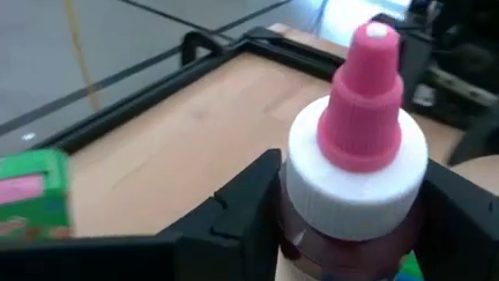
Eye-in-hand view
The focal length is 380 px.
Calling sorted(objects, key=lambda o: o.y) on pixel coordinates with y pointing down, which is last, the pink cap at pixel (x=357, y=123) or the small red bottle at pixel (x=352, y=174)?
The small red bottle
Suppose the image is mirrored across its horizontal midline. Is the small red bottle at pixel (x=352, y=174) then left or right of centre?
Right
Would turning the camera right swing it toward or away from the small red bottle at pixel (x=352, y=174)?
Toward
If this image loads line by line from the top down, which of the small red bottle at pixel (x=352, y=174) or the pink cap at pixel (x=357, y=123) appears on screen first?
The pink cap
